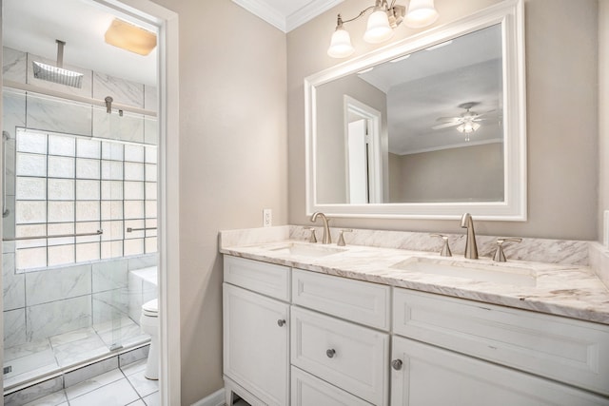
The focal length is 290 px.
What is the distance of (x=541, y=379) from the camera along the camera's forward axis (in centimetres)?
72

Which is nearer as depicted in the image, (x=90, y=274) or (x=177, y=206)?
(x=177, y=206)

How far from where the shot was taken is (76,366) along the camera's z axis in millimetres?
1889

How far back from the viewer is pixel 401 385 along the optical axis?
3.09 ft

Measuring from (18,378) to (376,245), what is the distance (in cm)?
231

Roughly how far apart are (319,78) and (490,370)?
172 centimetres

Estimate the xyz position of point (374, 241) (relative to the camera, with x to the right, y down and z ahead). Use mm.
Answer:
(396, 216, 1627)

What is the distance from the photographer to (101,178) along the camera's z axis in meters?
2.50

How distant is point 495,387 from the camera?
78 cm

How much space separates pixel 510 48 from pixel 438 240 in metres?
0.88

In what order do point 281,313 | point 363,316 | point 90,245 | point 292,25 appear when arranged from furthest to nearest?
point 90,245, point 292,25, point 281,313, point 363,316

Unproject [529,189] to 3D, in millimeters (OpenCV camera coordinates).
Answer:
(926, -55, 1182)

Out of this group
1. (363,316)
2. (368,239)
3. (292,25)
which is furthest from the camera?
(292,25)

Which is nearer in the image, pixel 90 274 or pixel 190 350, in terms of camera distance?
pixel 190 350

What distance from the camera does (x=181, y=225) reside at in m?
1.49

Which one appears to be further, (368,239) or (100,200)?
(100,200)

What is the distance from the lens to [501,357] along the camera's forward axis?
77cm

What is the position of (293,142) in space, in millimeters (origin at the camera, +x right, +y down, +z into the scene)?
(-78, -433, 2043)

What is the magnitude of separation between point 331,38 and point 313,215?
1062mm

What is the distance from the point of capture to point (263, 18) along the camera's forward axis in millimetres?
1904

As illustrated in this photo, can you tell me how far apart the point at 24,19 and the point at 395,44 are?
7.83 feet

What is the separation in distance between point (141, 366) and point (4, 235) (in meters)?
1.32

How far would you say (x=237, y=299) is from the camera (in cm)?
155
